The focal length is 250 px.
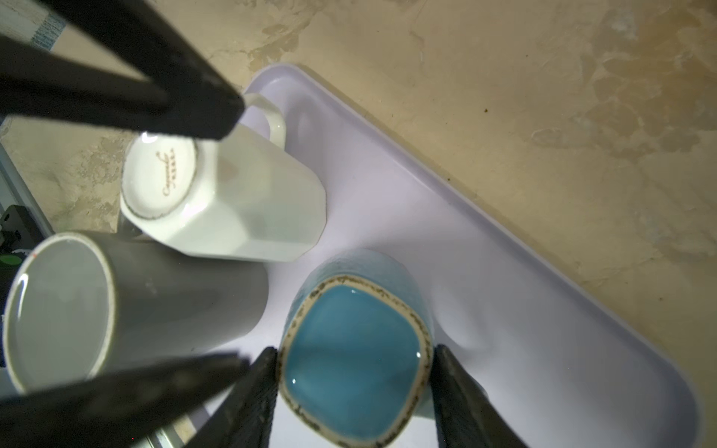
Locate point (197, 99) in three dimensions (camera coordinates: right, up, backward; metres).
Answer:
(-0.044, 0.032, -0.070)

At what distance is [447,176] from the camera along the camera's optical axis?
0.648ft

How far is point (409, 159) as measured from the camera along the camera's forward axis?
0.655 feet

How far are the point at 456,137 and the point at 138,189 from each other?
0.676ft

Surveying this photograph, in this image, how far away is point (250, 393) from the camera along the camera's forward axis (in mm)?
72

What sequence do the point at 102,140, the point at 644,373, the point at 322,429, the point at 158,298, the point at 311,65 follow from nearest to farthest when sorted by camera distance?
the point at 322,429
the point at 158,298
the point at 644,373
the point at 311,65
the point at 102,140

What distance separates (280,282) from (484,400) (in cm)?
18.1

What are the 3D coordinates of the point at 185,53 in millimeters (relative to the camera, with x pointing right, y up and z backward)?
(-45, 42, -66)

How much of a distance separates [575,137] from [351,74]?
0.596ft

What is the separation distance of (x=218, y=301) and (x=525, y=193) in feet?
0.738

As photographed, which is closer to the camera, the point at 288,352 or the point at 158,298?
the point at 288,352

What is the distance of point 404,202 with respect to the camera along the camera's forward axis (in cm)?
20.0

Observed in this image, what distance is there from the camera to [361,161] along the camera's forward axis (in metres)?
0.214

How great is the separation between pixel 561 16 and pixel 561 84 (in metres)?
0.053

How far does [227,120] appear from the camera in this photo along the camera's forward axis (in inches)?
3.02

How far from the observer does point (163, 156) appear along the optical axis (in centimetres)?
12.0

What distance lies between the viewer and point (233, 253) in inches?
5.69

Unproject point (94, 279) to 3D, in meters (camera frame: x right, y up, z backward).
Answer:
(-0.123, -0.026, -0.119)

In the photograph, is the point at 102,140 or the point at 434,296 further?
the point at 102,140

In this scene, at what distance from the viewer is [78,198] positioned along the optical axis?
0.301 meters

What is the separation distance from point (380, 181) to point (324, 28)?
0.156 meters

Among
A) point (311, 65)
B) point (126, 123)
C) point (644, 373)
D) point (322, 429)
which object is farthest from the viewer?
point (311, 65)
